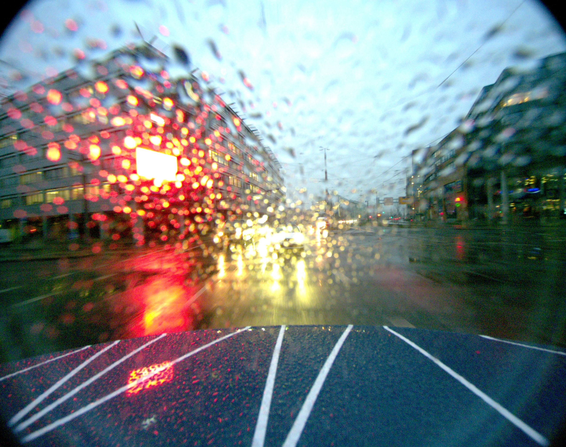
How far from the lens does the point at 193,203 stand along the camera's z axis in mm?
28946

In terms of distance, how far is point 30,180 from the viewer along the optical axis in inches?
1197

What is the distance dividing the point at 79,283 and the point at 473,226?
31.3m

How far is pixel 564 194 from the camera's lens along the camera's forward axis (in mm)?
38088

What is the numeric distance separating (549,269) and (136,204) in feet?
102

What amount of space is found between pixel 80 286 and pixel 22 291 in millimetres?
1373

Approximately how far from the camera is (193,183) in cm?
3051

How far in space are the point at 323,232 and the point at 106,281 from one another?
19556mm

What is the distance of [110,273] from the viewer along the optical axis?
748 cm

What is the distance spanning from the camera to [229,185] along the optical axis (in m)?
36.4

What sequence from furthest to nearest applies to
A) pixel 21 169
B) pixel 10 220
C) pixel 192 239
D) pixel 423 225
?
pixel 10 220 > pixel 21 169 > pixel 423 225 > pixel 192 239

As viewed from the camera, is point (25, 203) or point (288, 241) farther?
point (25, 203)

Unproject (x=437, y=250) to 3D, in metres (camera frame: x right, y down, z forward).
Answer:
(7.11, 1.14, 9.19)

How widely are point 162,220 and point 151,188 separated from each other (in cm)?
751

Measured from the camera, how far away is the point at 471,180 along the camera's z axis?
49.1m

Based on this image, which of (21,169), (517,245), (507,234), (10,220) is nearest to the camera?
(517,245)

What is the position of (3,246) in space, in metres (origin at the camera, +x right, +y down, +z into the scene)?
(-30.76, 2.27, 21.78)

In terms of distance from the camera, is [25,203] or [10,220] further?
[10,220]

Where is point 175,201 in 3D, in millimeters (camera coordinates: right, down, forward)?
(-14400, -3259, 26261)

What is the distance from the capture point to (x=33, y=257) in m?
12.4

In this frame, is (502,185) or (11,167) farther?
(502,185)

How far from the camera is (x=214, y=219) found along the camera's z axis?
3541 cm

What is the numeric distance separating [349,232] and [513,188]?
4763cm
